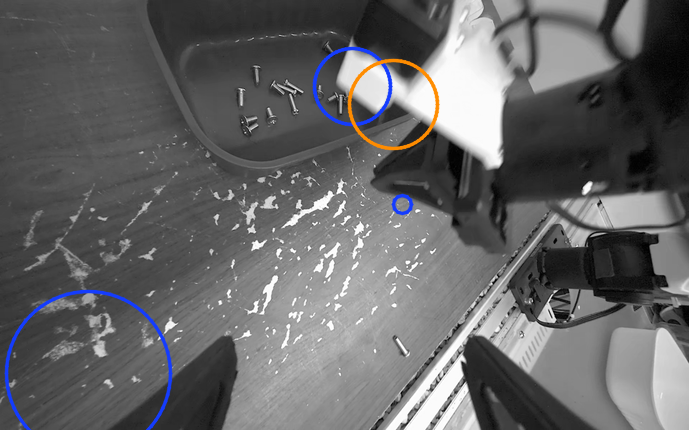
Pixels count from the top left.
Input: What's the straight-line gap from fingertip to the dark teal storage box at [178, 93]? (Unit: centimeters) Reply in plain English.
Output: 18.8 centimetres, roughly.
